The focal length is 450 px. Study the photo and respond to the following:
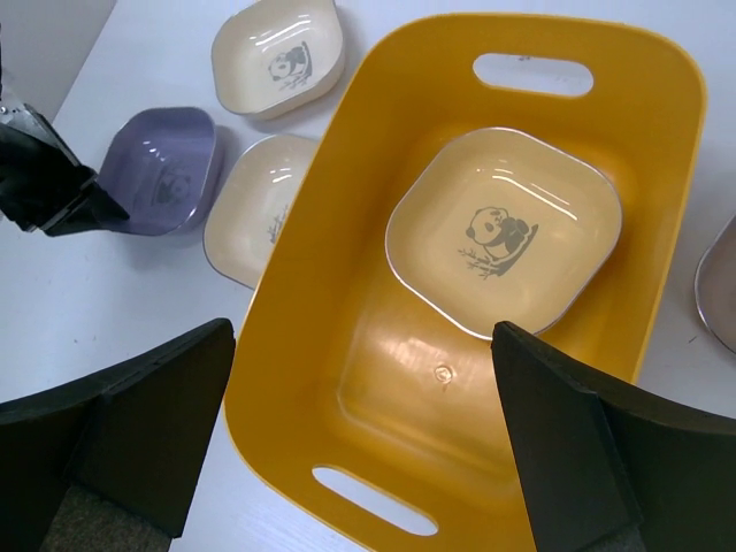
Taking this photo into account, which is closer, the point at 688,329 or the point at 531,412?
the point at 531,412

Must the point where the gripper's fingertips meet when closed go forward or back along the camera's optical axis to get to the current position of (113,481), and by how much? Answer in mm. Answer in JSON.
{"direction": "back", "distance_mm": 66}

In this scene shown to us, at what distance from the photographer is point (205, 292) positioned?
43.4cm

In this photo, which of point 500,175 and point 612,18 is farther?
point 612,18

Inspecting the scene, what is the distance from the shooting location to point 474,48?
12.02 inches

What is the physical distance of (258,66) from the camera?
1.631 ft

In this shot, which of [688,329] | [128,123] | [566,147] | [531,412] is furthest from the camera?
[128,123]

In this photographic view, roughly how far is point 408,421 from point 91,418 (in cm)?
28.6

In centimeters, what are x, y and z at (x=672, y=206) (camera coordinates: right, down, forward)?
(15.1, -3.4, 23.0)

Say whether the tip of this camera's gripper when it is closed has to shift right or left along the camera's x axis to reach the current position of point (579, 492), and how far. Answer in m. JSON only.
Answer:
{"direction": "right", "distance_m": 0.044}

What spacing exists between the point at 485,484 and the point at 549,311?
0.128 meters

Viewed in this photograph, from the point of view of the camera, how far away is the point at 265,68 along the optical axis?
1.616 feet

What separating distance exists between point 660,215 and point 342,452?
25.1cm

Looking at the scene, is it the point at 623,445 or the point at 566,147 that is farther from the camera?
the point at 566,147

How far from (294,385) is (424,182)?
18.5 centimetres

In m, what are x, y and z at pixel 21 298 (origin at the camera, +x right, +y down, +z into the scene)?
(-0.411, 0.030, 0.514)

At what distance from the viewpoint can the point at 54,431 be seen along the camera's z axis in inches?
2.69

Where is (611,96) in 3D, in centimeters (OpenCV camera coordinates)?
(15.1, -11.5, 29.0)

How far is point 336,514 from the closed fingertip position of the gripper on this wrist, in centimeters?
14.3

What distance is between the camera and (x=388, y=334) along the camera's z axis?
1.189ft

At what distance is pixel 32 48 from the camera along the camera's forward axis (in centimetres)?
55.6

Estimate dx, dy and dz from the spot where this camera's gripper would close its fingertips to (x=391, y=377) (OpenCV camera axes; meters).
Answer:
(0.016, 0.063, 0.204)

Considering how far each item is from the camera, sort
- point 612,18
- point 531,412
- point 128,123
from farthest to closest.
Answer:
point 128,123
point 612,18
point 531,412

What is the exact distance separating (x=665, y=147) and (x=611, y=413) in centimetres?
25.2

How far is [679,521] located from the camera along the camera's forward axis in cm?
6.0

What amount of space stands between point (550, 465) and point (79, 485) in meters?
0.091

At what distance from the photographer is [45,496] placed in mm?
67
